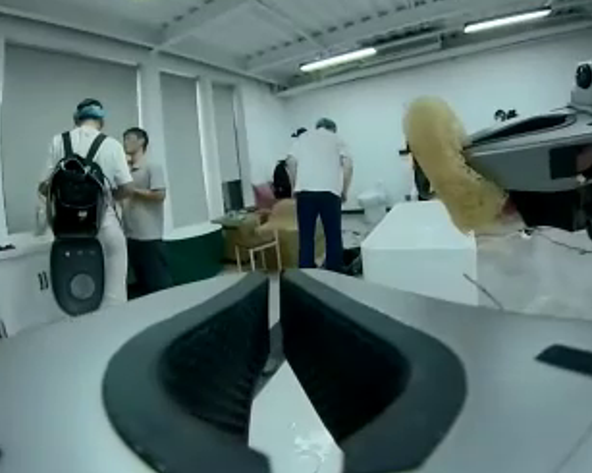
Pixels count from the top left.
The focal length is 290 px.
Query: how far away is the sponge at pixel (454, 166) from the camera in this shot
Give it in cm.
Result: 16.7 cm.
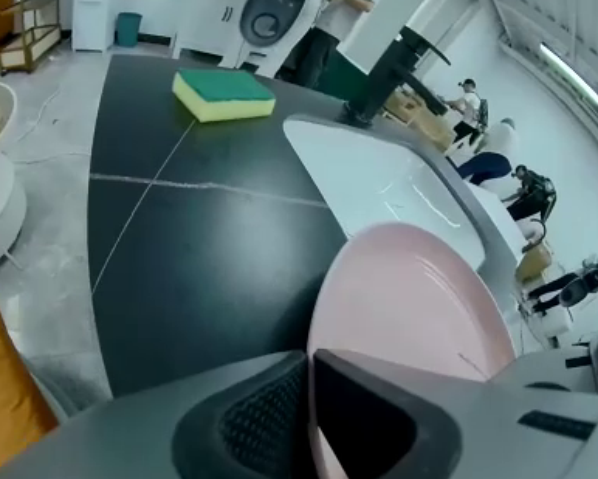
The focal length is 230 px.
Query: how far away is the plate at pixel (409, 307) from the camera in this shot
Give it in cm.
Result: 17.6 cm.
